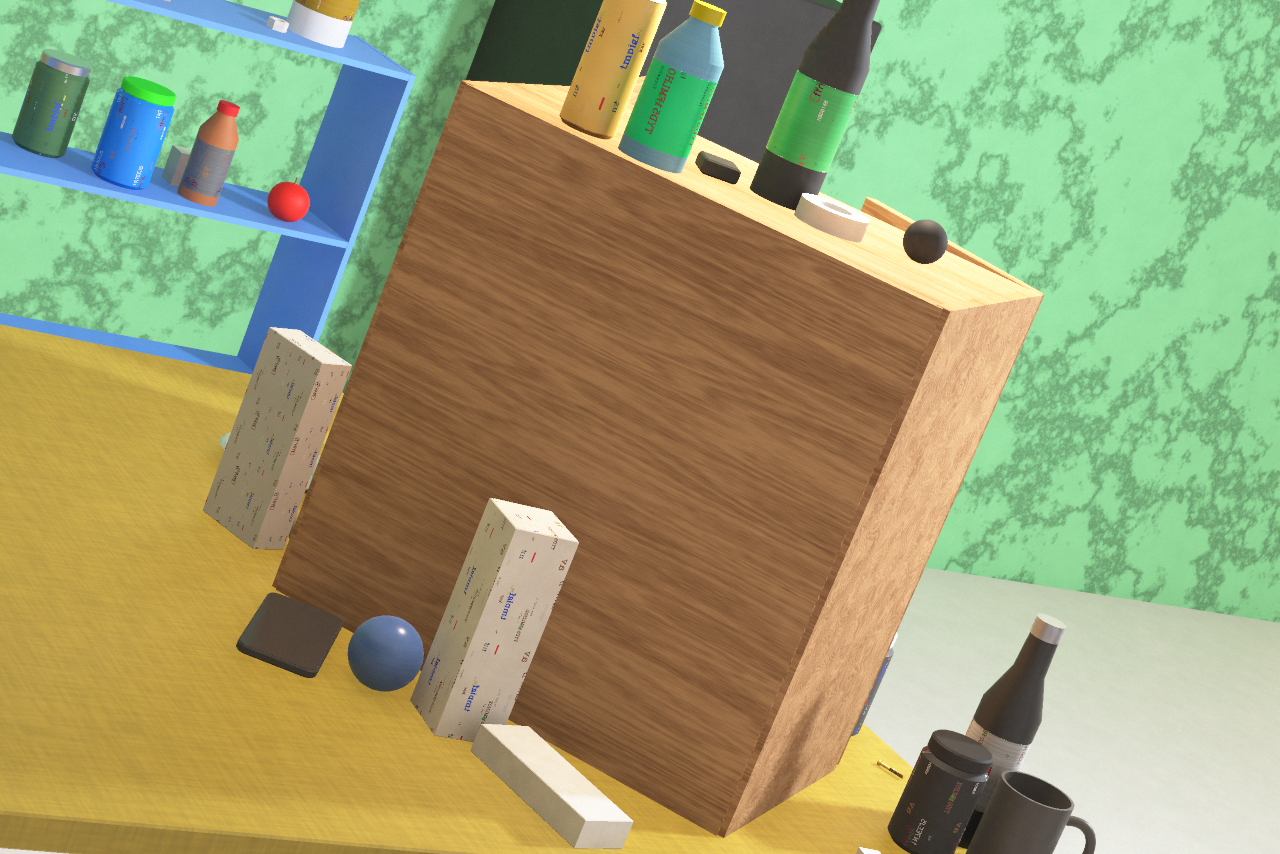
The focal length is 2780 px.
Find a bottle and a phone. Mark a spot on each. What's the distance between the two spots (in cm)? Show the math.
Bottle: at (676, 92), depth: about 240.2 cm
Phone: at (290, 635), depth: about 246.5 cm
Difference across the image: about 58.5 cm
Depth difference = 246.5 - 240.2 = 6.3 cm
Total distance = sqrt(difference across the image^2 + depth difference^2) = sqrt(58.5^2 + 6.3^2) = 58.8 cm
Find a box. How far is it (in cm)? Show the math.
Position in the image: (276, 438)
Edge pixels: (239, 538), (313, 339)
Size in pixels = sqrt((313 - 239)^2 + (538 - 339)^2) = 212 px
Physical size: about 20.6 cm
Depth = focal length * physical size / size in pixels = 2780 * 20.6 / 212 = 270.1 cm
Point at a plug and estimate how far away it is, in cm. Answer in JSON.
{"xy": [717, 167], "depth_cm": 248.5}
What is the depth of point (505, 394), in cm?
246.9
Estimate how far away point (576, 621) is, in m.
2.46
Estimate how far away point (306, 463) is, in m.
2.66
